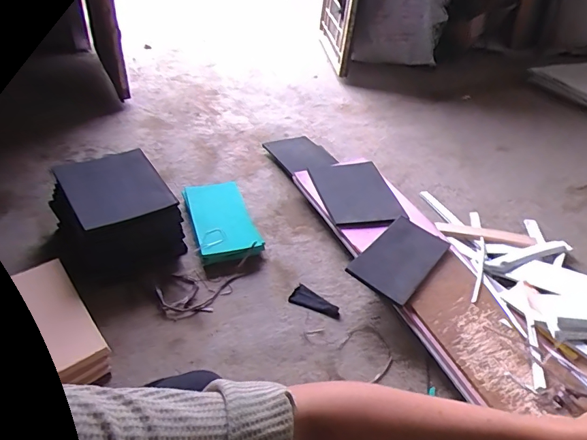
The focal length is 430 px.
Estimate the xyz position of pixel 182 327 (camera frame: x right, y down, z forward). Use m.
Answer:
(-0.247, 0.239, 0.950)

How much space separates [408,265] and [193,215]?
574 millimetres

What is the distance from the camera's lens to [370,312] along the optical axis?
1.007 meters

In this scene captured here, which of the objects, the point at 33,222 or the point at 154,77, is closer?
the point at 33,222

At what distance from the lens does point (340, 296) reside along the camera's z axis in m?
1.040

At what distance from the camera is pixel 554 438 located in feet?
1.003

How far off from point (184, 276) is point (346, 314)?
40.2cm

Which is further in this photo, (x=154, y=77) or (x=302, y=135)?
(x=154, y=77)

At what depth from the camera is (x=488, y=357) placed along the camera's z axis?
34.72 inches

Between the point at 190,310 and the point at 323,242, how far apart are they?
0.408 meters

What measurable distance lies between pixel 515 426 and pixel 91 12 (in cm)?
245.5

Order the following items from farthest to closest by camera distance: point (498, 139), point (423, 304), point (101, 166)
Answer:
point (498, 139), point (101, 166), point (423, 304)

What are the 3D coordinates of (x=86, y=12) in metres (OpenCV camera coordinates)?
(-1.077, -1.077, 2.214)

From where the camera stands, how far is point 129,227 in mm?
979

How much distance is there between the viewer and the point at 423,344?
90.1 cm

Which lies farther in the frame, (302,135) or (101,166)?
(302,135)

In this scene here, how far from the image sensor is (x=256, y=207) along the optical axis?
127.7 cm

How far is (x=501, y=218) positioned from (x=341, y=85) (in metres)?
1.046

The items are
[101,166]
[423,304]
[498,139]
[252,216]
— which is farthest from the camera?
[498,139]

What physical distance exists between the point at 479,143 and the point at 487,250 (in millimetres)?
736

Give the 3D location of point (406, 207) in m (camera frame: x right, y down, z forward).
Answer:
(0.337, -0.037, 1.268)

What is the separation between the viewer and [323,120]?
1.762m

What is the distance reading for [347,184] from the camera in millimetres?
1296
